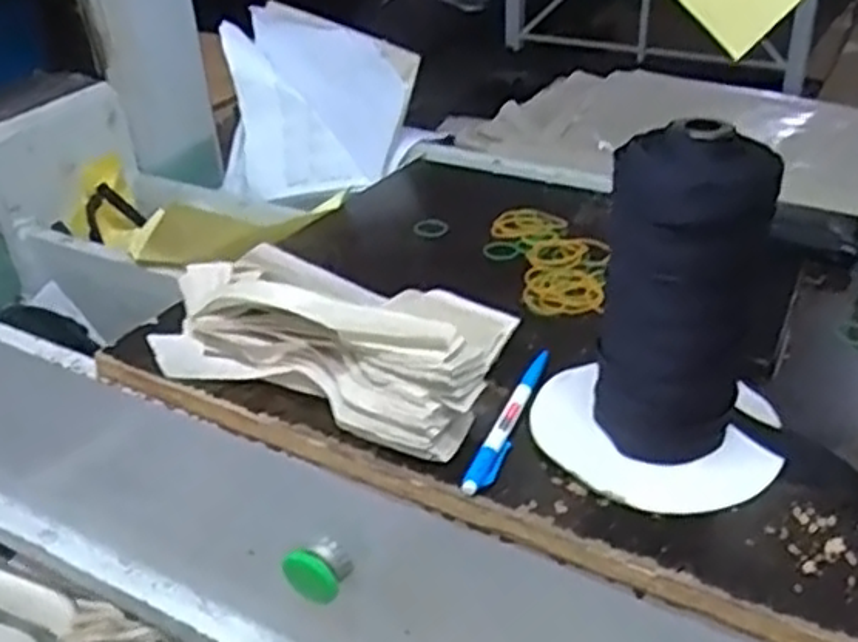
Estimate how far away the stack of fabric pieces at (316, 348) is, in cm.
55.6
